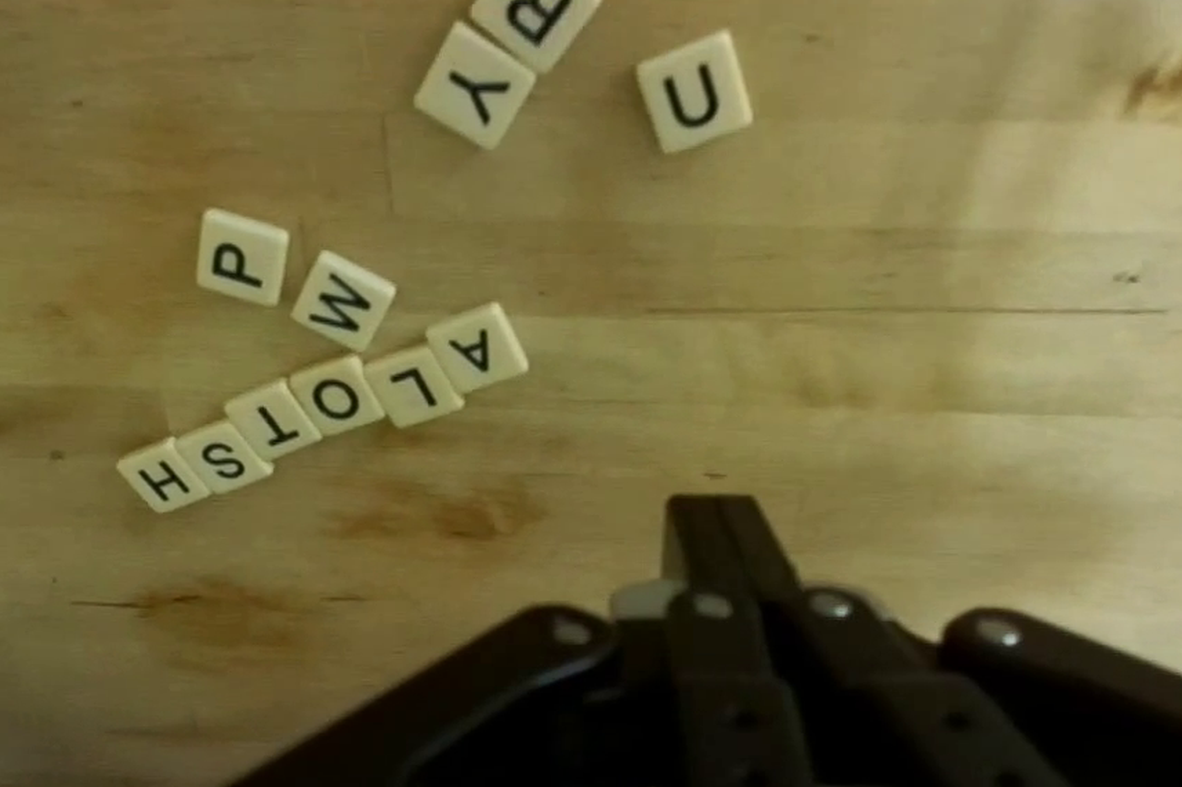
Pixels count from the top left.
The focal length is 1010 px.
Measure the width of the tile at pixel (477, 86) from the image. Report lengths in cm. 1.9 centimeters wide.
Tell me how far into the scene the tile at pixel (477, 86) sits, measured from the camera. Report lengths in cm. Its depth is about 20.1 centimeters.
